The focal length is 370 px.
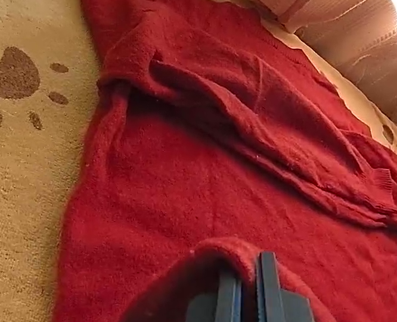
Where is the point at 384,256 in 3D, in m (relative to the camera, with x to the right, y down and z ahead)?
(0.215, 0.112, 0.380)

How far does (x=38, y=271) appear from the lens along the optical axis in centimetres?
16.3

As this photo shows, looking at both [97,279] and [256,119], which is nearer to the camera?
[97,279]

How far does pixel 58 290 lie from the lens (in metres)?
0.161

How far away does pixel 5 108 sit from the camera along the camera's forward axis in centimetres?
19.2

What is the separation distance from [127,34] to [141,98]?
0.145 ft

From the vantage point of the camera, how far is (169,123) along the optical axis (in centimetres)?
25.7

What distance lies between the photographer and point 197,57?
11.45 inches

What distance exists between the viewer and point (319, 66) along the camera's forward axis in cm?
55.9

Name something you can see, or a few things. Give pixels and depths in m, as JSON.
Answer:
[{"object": "red sweater", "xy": [194, 133], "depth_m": 0.272}]

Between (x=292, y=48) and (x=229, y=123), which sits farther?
(x=292, y=48)

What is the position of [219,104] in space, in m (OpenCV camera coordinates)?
(0.015, -0.040, 0.263)

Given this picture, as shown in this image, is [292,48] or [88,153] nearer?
[88,153]

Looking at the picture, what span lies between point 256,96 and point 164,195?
5.38 inches

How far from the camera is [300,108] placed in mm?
350

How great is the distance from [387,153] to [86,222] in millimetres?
445

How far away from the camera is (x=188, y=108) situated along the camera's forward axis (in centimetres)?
26.5

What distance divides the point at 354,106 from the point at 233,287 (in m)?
0.566
